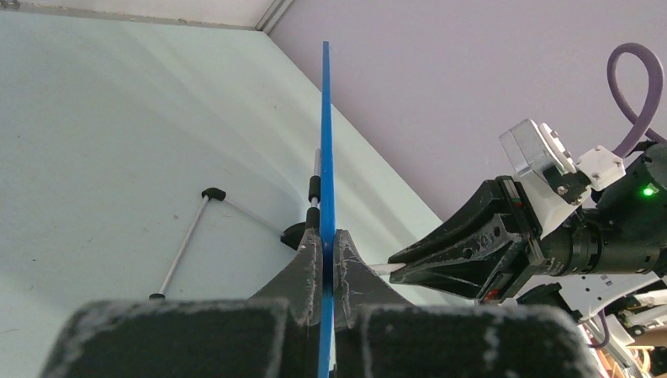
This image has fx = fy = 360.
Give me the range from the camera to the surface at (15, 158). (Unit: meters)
0.258 m
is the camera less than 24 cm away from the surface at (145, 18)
no
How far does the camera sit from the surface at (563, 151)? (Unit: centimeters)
23.1 cm
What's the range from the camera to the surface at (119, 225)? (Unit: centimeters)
28.1 cm
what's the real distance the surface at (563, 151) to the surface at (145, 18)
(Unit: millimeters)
543 mm
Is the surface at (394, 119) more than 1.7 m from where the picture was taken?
no
